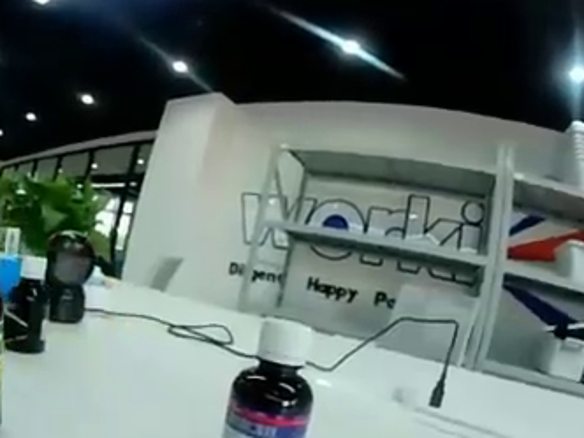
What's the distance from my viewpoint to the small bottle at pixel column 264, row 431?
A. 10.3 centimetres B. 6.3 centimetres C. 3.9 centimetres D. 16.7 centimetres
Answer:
D
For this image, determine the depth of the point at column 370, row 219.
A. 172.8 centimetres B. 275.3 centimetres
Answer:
B
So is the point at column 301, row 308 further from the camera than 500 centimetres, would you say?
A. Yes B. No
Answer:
B
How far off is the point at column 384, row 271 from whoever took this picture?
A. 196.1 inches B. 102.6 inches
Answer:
B
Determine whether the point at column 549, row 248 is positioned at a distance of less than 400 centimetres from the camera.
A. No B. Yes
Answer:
B
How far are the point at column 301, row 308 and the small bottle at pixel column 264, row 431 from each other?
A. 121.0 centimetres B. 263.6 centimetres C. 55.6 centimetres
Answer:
B
